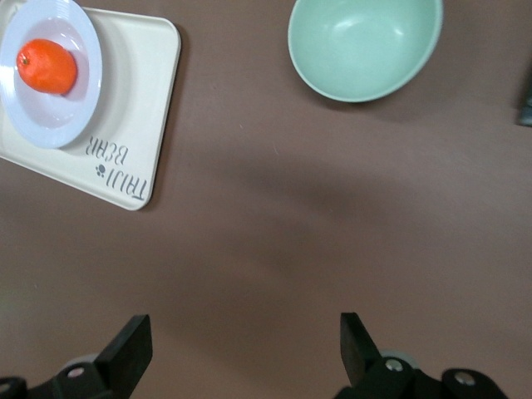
How far forward must the end effector still travel before its fingertips draw level with the tray at pixel (141, 100)?
It's 315 millimetres.
how much do we translate the arm in the plane at right angles to the fingers to target the tray at pixel (141, 100)
166 millimetres to the left and 168 millimetres up, roughly.
